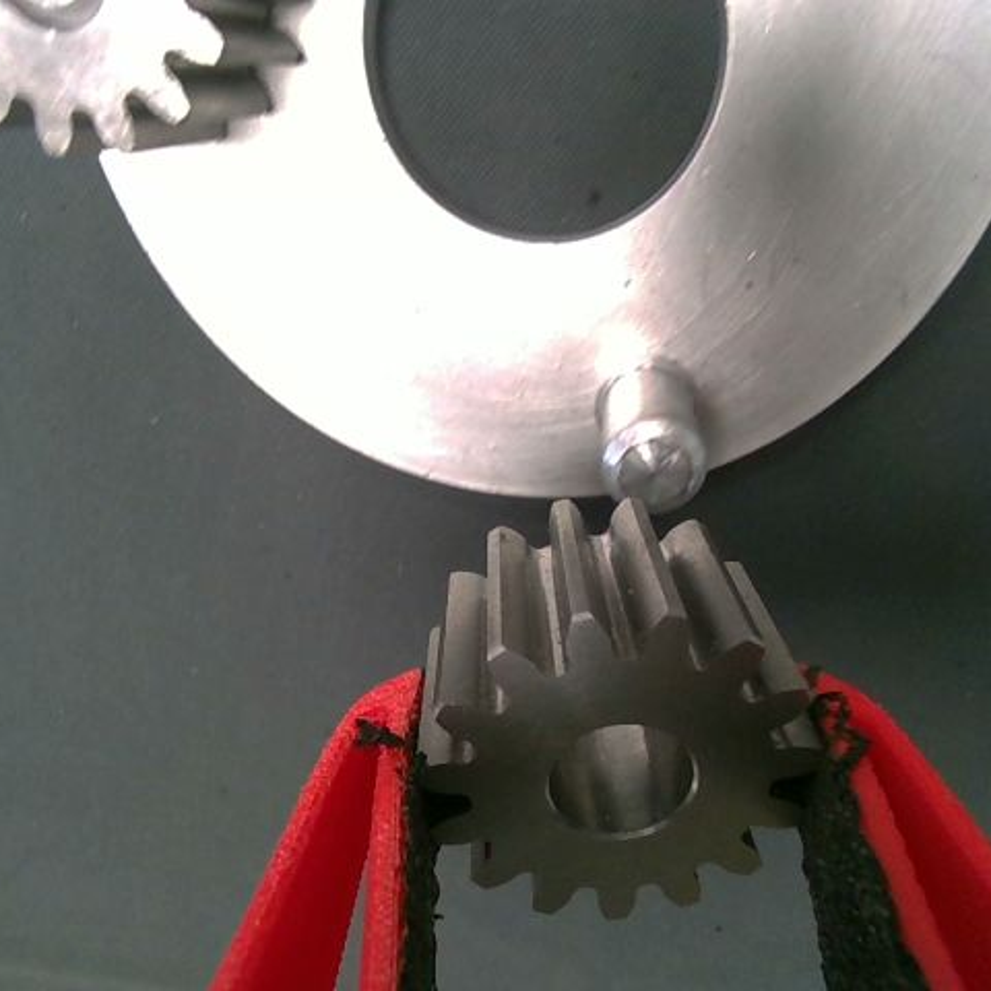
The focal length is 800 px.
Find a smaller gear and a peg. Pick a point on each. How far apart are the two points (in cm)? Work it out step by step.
Smaller gear: pixel (612, 754), depth ≈ 9.1 cm
Peg: pixel (651, 438), depth ≈ 11.3 cm
Offset in the image plane ≈ 3.8 cm
Depth offset = 11.3 − 9.1 = 2.2 cm
Straight-line distance = √(offset in the image plane² + depth offset²) = √(3.8² + 2.2²) = 4.4 cm
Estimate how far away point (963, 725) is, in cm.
16.8
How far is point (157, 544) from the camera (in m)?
0.158
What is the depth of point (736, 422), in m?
0.133
